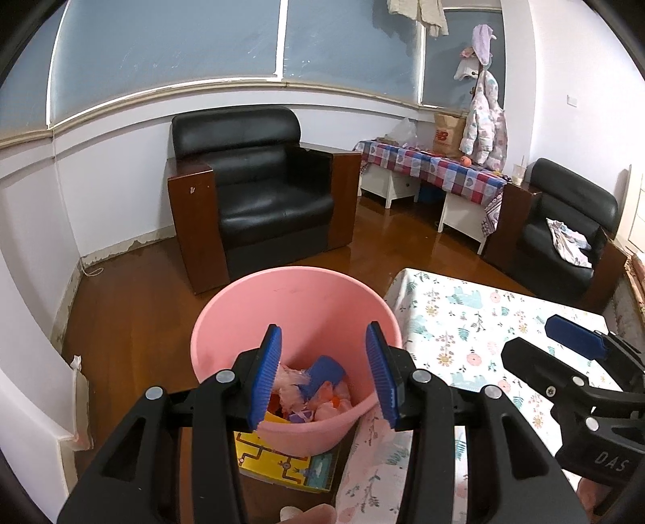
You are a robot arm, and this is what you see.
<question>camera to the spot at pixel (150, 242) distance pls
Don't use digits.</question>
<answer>one hundred thirty-nine centimetres</answer>
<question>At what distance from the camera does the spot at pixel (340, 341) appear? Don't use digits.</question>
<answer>thirty-seven centimetres</answer>
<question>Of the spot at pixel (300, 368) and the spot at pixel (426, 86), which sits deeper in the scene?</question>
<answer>the spot at pixel (426, 86)</answer>
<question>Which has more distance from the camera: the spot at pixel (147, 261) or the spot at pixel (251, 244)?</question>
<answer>the spot at pixel (147, 261)</answer>
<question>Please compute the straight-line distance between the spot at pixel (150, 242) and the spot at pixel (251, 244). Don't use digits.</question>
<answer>ninety-three centimetres</answer>
